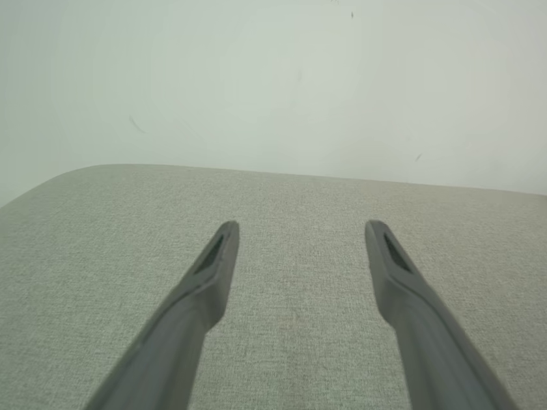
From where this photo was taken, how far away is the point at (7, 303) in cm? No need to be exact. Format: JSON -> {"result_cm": 23}
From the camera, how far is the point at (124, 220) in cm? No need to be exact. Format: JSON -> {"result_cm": 33}
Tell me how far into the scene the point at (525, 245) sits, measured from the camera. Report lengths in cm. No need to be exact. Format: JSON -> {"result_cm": 31}
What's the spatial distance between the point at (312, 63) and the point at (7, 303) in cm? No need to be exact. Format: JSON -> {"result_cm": 52}
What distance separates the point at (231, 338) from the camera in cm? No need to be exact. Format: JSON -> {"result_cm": 21}
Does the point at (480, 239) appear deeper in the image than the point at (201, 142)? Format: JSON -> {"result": false}
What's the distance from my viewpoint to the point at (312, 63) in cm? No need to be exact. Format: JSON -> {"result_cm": 55}
